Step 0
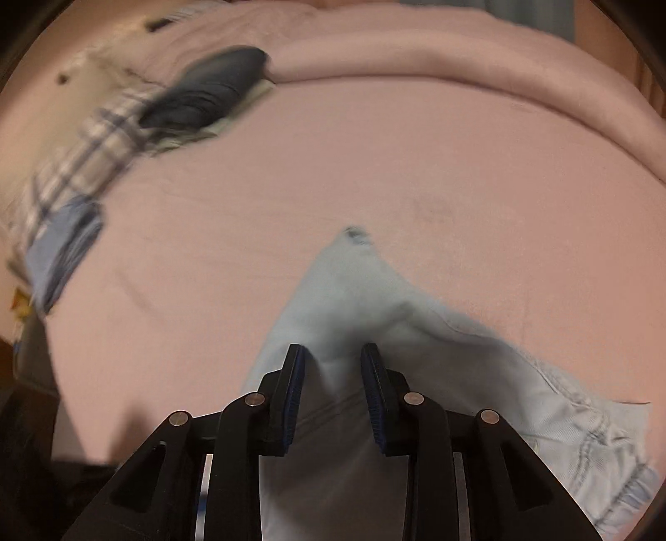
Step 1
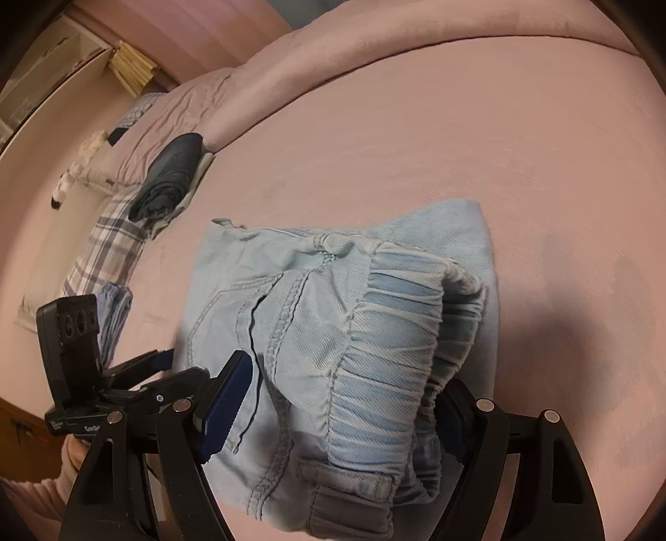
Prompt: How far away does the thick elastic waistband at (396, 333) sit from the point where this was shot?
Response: approx. 0.081 m

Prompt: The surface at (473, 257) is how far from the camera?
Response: approx. 0.102 m

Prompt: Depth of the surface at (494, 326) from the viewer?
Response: approx. 0.094 m

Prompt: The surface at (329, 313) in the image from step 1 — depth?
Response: approx. 0.102 m

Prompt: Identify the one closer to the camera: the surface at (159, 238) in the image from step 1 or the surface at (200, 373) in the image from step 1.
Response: the surface at (200, 373) in the image from step 1

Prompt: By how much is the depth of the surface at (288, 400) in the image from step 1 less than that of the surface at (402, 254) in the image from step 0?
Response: 0.043 m

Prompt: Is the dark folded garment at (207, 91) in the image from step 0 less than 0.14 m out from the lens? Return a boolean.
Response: false

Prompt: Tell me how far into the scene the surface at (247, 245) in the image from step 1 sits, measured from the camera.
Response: approx. 0.179 m

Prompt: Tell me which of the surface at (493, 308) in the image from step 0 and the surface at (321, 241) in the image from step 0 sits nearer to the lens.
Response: the surface at (493, 308) in the image from step 0

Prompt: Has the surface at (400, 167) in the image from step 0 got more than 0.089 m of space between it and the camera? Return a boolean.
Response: true

